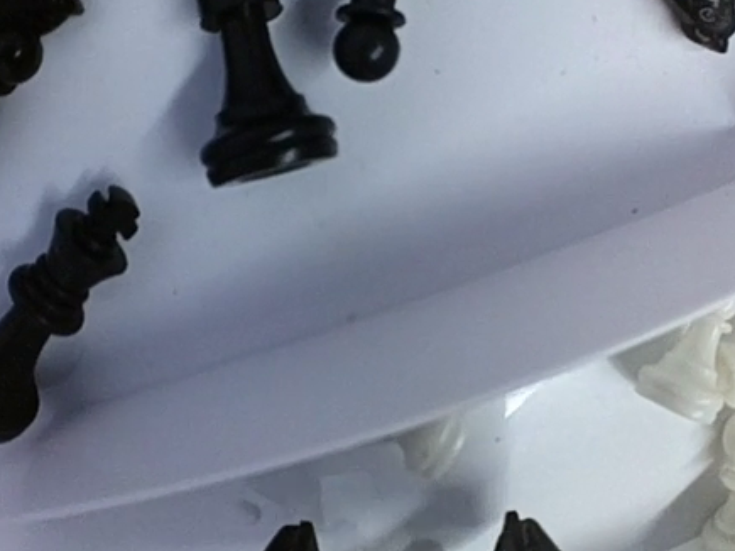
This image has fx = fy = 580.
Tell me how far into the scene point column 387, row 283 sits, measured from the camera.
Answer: 8.6 cm
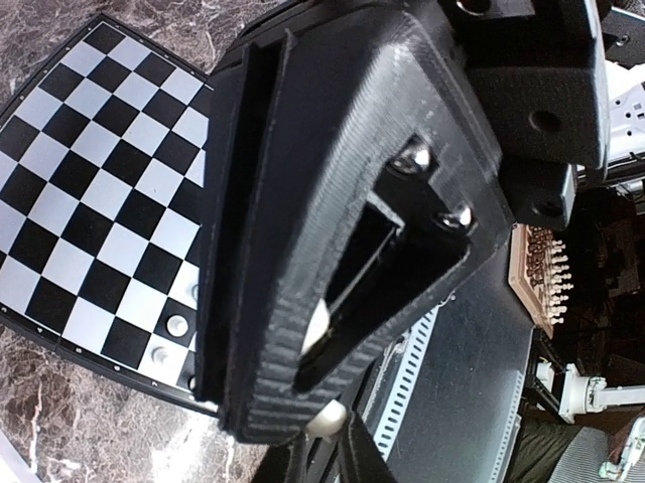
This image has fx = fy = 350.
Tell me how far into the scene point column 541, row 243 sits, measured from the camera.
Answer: 65.9 cm
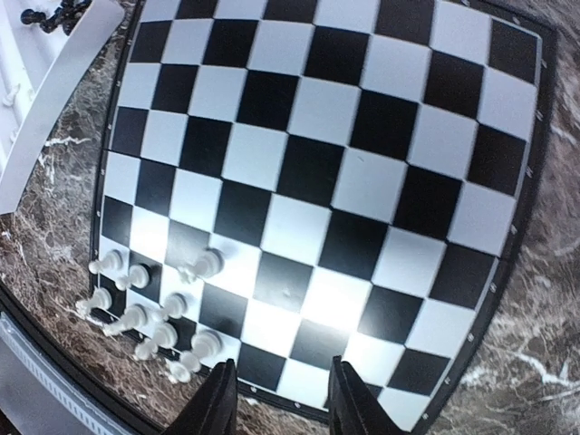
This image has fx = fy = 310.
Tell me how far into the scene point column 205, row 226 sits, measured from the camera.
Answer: 17.9 cm
